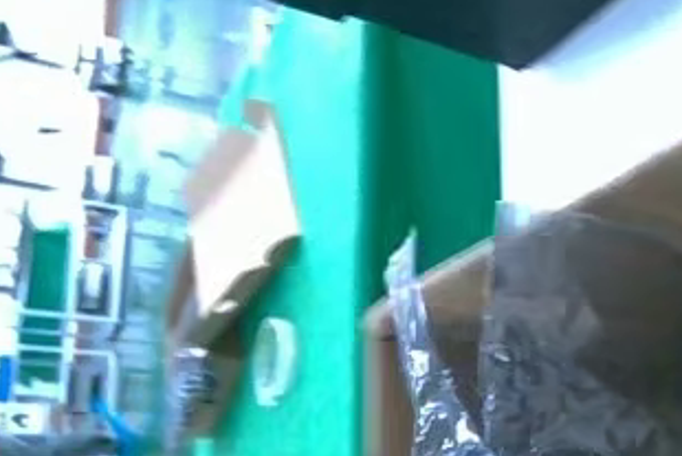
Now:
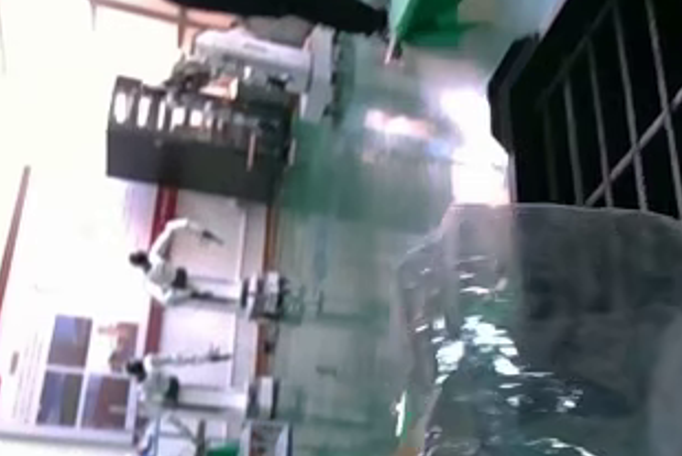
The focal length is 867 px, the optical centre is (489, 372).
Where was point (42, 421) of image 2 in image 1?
out of view
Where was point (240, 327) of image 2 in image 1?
[74, 98]
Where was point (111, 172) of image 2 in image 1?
out of view
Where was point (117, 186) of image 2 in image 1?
out of view
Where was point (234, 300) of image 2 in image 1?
[66, 66]
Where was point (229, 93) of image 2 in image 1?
out of view
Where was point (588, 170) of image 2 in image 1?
out of view
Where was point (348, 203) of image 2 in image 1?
out of view
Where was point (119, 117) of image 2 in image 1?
out of view
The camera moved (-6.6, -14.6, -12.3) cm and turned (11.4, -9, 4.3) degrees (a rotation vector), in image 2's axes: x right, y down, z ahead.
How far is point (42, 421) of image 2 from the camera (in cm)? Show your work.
In image 1: out of view, so can't triangulate
Estimated depth ≈ 729.8 cm
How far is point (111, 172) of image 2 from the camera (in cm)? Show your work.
In image 1: out of view, so can't triangulate
Estimated depth ≈ 786.3 cm
